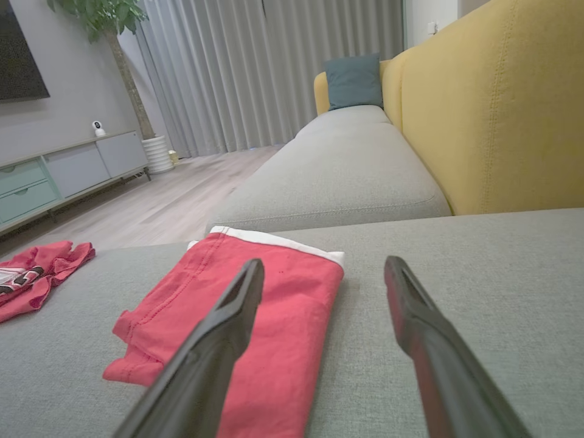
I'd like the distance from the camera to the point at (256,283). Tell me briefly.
The camera is 101 millimeters from the point at (256,283).
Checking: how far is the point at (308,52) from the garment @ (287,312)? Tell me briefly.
My estimate is 3771 millimeters.
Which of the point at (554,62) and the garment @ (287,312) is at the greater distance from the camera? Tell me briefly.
That's the point at (554,62).
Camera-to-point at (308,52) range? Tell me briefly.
The point at (308,52) sits about 3466 millimeters away.
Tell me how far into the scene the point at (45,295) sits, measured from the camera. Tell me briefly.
Roughly 411 millimeters from the viewpoint.
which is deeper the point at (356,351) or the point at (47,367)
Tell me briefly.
The point at (47,367) is the more distant one.
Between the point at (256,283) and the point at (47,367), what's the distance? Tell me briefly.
I get 305 millimeters.
